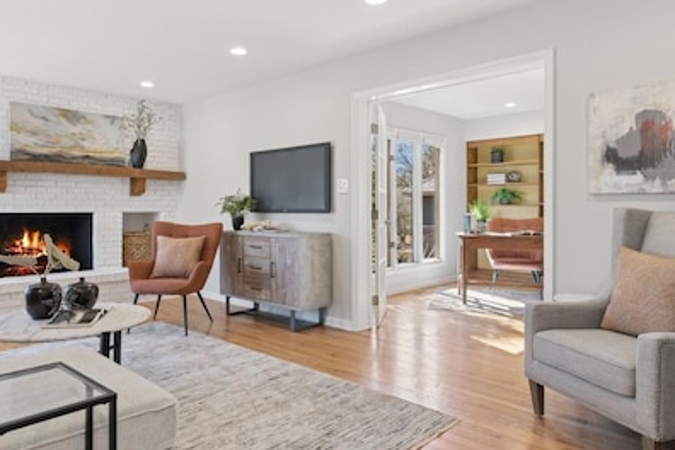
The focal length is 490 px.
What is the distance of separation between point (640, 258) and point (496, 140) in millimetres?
5037

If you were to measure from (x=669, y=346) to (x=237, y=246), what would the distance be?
355cm

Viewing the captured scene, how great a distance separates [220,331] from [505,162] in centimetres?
491

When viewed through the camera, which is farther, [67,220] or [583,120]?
[67,220]

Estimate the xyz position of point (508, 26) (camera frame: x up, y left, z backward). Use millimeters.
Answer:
(1316, -1115, -3367)

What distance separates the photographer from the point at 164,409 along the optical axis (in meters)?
1.51

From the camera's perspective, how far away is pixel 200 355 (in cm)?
348

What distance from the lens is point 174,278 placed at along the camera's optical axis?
4327 mm

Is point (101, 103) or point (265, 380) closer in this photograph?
point (265, 380)

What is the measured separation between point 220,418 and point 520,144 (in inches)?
241

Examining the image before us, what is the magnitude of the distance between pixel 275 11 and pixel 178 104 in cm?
319

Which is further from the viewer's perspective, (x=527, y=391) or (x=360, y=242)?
(x=360, y=242)

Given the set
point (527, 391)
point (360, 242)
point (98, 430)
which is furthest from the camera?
point (360, 242)

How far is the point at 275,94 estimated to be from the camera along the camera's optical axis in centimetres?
493

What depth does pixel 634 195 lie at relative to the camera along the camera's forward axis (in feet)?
9.57

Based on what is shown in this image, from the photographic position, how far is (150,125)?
18.6 feet

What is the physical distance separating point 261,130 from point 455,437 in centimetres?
358

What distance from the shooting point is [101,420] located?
1.37 metres

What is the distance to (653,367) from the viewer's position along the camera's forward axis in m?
2.01

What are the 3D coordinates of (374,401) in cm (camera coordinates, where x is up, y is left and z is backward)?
(-97, -19, -276)

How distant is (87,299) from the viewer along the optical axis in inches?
108

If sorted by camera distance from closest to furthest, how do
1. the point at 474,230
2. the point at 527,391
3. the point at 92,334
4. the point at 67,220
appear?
the point at 92,334
the point at 527,391
the point at 67,220
the point at 474,230

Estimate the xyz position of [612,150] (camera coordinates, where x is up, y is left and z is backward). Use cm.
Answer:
(42, -154, -295)
